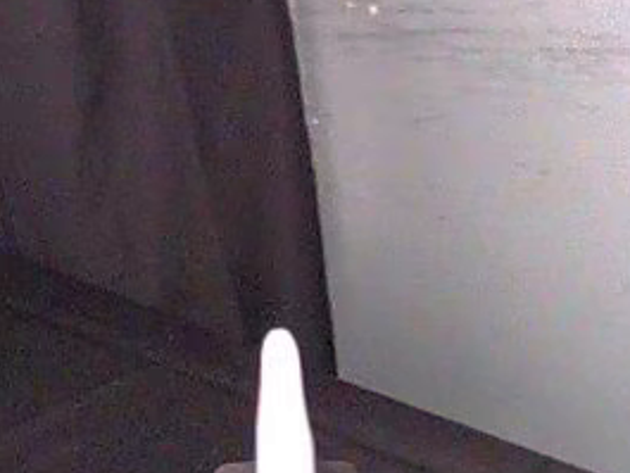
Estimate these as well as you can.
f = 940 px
How far is the spot at pixel (x=419, y=162) to the spot at pixel (x=391, y=274), in centimetres?

It comes to 13.0 centimeters.

How far is the spot at pixel (x=502, y=219) to the spot at pixel (x=469, y=383), in centimetres?

It comes to 18.3 centimeters.

How far is the spot at pixel (x=588, y=32) to the spot at pixel (x=72, y=265), in centimetres?

It comes to 52.7 centimeters.

Of the spot at pixel (x=588, y=32) and the spot at pixel (x=469, y=383), which sits deeper in the scene?

The spot at pixel (x=469, y=383) is farther.

Camera distance of the spot at pixel (x=502, y=219), in centimetres?

84.5 centimeters.

